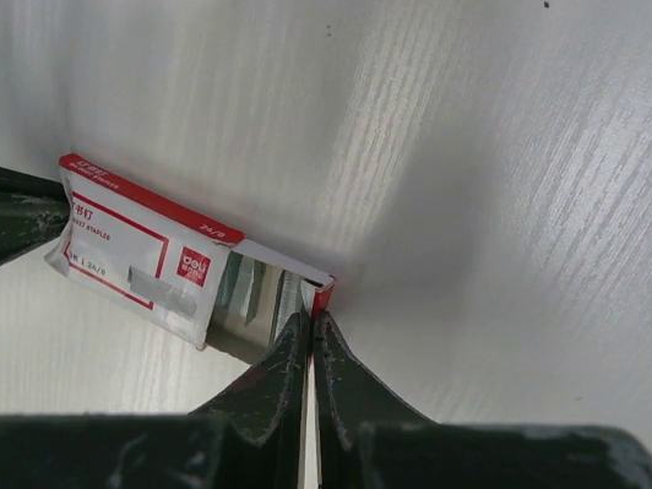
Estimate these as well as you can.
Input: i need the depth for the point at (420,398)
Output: 151 mm
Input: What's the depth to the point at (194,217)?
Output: 150 mm
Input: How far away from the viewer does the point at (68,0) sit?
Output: 143 mm
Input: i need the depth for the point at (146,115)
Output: 148 mm
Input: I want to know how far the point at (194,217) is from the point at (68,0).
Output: 74 mm
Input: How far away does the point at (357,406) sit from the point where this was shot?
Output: 79 mm
